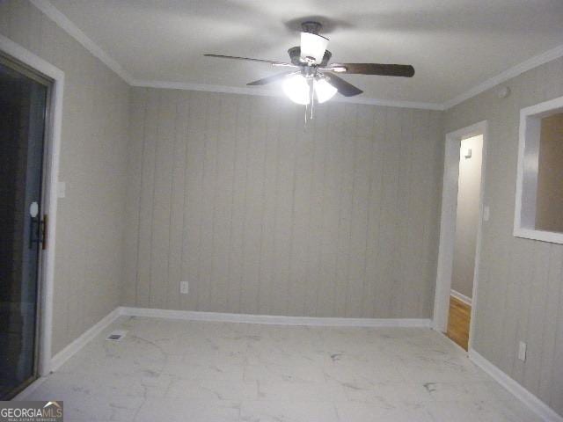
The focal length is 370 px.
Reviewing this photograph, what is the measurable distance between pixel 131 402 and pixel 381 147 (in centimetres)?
315

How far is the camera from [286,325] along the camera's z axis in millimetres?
3846

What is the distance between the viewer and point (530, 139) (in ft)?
8.89

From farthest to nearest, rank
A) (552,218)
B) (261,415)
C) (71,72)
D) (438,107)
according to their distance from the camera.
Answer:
1. (438,107)
2. (552,218)
3. (71,72)
4. (261,415)

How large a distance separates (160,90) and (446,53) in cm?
265

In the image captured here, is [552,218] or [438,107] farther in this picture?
[438,107]

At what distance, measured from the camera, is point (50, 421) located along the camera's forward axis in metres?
2.01

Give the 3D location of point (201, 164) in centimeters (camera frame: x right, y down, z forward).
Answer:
(-82, -47, 382)

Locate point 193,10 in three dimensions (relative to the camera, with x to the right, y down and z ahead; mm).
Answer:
(-519, -1192, 2221)

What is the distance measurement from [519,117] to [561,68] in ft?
1.41

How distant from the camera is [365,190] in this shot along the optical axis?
3916 millimetres

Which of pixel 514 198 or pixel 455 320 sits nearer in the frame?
pixel 514 198

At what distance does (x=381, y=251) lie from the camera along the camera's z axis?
12.9 ft

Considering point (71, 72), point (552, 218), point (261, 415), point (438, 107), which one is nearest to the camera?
point (261, 415)

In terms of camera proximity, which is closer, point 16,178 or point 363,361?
point 16,178

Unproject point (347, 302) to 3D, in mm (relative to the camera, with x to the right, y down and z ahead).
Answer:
(688, 965, 3928)

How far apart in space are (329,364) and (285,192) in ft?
5.60

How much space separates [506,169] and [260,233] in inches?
88.8

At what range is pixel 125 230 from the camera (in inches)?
150

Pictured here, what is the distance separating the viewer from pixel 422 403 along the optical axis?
2461 millimetres

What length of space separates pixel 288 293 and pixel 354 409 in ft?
5.37

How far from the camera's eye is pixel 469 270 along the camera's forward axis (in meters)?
4.95

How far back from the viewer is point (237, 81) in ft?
11.7
